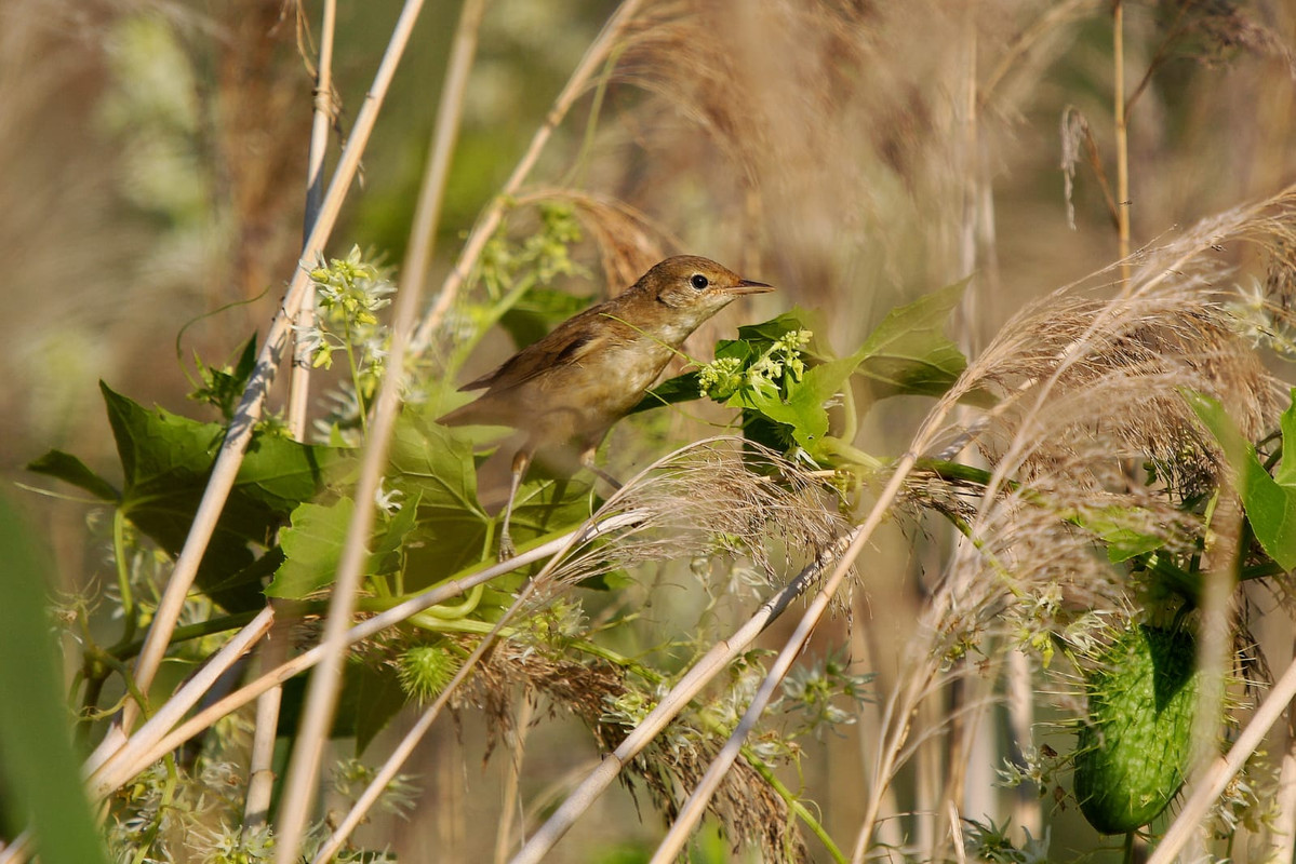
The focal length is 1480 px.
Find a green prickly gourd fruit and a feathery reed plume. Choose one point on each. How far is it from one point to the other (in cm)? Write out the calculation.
Green prickly gourd fruit: at (1137, 729), depth ≈ 33.5 cm
Feathery reed plume: at (711, 513), depth ≈ 34.4 cm
Offset across the image ≈ 10.8 cm
Depth offset = 34.4 - 33.5 = 0.9 cm
Distance = sqrt(offset across the image^2 + depth offset^2) = sqrt(10.8^2 + 0.9^2) = 10.8 cm
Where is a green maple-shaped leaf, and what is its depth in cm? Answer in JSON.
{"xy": [183, 482], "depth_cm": 39.0}
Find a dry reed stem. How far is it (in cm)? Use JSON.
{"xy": [276, 676], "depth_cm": 35.8}
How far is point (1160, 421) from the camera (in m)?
0.346
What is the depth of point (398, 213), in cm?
55.8
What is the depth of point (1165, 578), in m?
0.344
